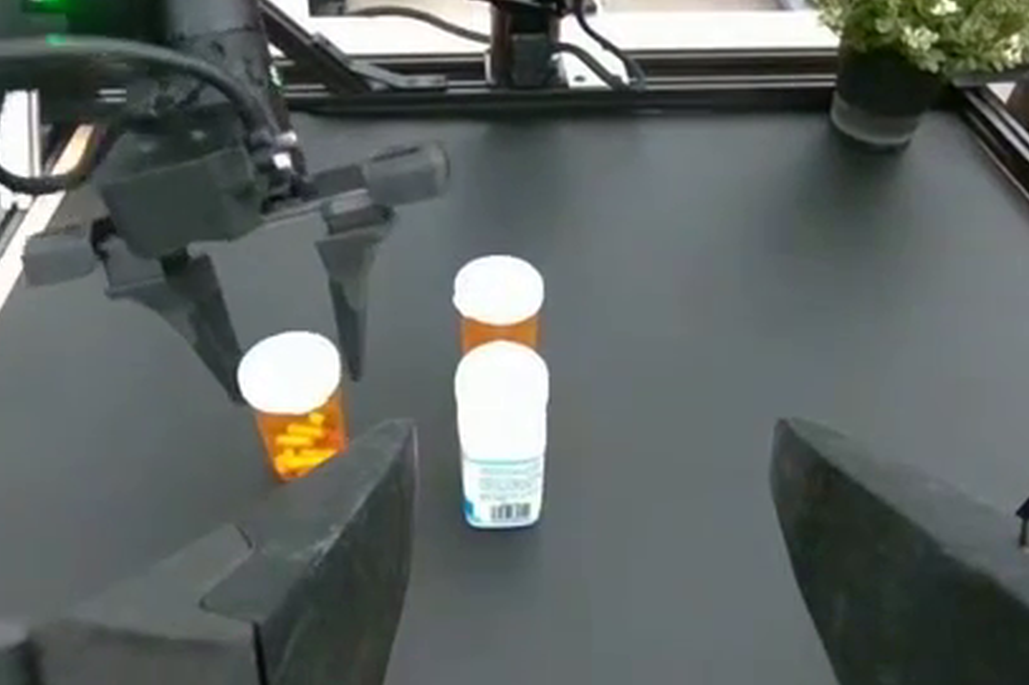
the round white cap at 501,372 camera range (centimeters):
34.9
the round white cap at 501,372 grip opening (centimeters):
3.9
